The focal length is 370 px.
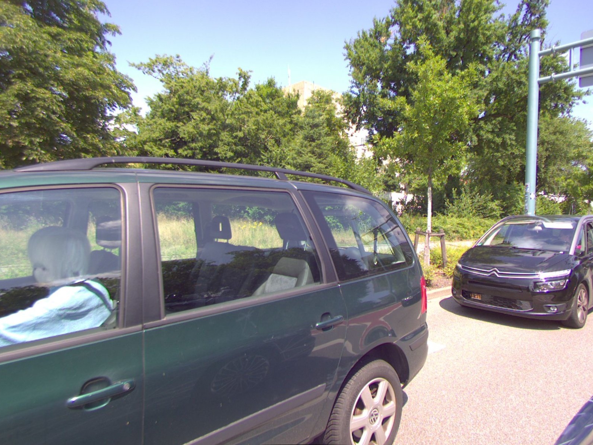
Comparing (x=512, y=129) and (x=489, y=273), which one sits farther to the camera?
(x=512, y=129)

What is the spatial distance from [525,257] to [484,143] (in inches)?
969

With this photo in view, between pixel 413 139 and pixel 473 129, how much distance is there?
17548 millimetres

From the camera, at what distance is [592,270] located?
5485 mm

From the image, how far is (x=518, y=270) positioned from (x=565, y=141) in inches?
1296

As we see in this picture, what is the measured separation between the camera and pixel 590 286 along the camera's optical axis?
211 inches

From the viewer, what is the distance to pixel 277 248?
12.0 ft

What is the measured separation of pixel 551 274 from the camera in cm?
510

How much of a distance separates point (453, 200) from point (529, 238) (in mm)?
19411

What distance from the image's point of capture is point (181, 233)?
169 centimetres

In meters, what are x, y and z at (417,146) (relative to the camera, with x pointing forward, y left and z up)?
(8.57, -2.83, 1.72)

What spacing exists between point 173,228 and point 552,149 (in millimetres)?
37811

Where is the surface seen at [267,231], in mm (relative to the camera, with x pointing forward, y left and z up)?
(1941, 155, -44)

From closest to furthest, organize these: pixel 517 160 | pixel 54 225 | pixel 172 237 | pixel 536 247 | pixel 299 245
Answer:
pixel 54 225
pixel 172 237
pixel 299 245
pixel 536 247
pixel 517 160

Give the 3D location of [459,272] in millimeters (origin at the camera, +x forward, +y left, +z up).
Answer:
(6107, -2719, -811)

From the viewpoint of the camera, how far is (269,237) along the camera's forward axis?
6.92ft

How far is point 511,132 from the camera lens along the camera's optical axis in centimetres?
2342

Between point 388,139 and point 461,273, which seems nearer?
point 461,273

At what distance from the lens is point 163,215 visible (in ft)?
5.56

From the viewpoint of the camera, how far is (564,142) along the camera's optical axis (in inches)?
1206

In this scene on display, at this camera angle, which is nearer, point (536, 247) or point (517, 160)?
point (536, 247)

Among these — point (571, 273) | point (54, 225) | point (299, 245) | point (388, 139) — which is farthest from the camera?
point (388, 139)

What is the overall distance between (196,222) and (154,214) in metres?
0.19
